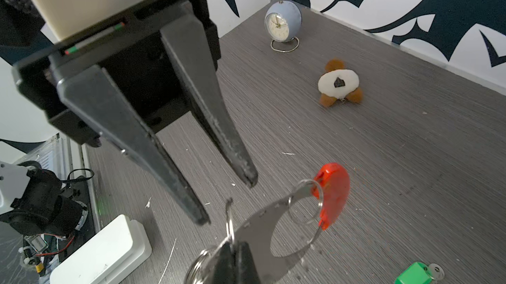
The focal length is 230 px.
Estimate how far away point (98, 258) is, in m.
0.376
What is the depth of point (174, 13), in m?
0.123
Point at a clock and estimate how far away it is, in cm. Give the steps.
Position in the image: (284, 15)
Opposite edges: (265, 26), (300, 26)
Size in the image = 300 − 265 = 35 px
Physical size ≈ 8.7 cm
Depth = focal length × physical size ÷ size in the image = 230 × 8.7 ÷ 35 = 57.2 cm
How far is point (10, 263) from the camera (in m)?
0.479
